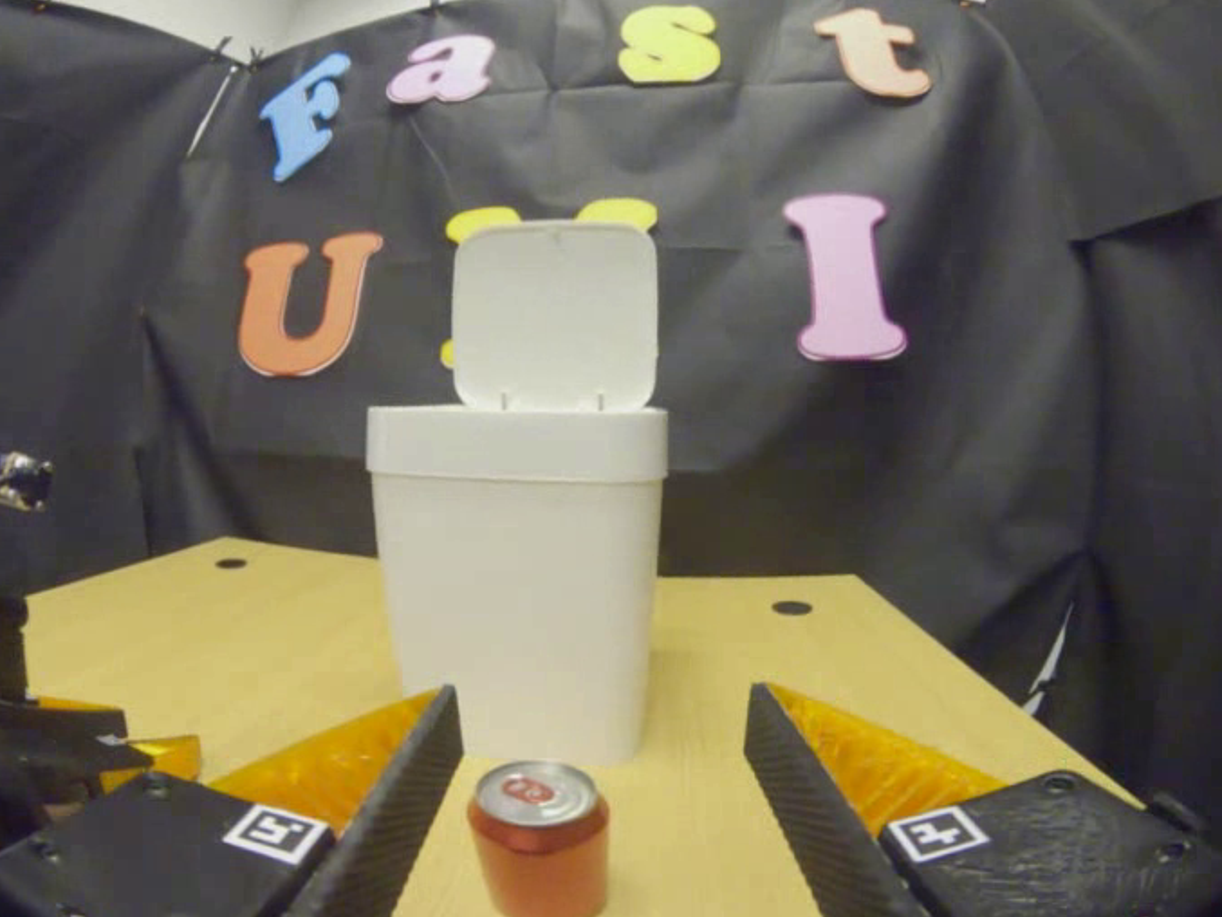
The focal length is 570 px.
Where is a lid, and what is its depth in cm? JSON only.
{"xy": [553, 278], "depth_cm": 52.0}
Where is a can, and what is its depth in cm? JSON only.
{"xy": [536, 807], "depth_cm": 21.2}
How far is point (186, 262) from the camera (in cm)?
95.5
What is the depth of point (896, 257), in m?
0.764
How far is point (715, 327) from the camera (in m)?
0.842
